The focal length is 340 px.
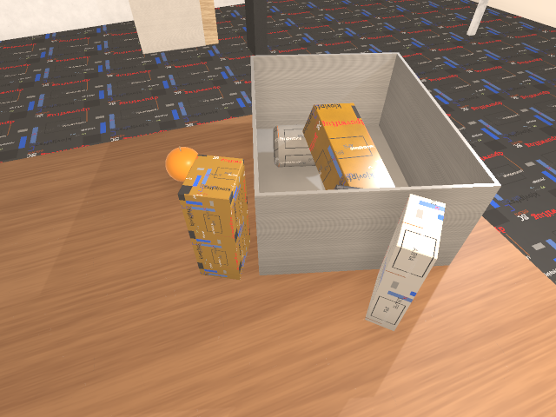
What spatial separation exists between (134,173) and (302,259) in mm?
403

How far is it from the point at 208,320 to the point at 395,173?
457mm

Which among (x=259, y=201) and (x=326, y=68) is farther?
(x=326, y=68)

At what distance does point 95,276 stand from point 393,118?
0.631 m

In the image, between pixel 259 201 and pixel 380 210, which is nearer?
pixel 259 201

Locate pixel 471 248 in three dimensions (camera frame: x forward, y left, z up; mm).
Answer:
(558, -318, -66)

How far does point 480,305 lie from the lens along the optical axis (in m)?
0.488

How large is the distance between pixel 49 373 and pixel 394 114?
0.722 meters

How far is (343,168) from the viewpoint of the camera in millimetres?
516

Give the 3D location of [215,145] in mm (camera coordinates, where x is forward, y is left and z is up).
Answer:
(750, 137, 139)

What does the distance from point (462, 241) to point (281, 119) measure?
45.9cm

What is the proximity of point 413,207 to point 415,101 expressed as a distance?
0.311m

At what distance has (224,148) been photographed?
29.28 inches

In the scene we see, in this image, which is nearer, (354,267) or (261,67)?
(354,267)

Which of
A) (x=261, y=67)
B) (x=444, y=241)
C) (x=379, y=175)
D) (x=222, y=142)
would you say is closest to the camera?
(x=444, y=241)

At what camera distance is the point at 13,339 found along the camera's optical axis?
1.476 ft

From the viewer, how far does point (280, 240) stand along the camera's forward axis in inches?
18.13

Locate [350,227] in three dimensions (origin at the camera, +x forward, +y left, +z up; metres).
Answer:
(0.450, -0.096, -0.025)

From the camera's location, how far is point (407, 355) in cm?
43.9

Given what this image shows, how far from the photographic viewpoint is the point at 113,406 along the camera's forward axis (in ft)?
1.301

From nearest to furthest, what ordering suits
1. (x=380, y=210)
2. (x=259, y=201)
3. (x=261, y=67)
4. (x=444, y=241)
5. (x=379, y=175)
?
(x=259, y=201) → (x=380, y=210) → (x=444, y=241) → (x=379, y=175) → (x=261, y=67)

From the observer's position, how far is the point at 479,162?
17.50 inches

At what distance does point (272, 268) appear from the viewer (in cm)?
50.8
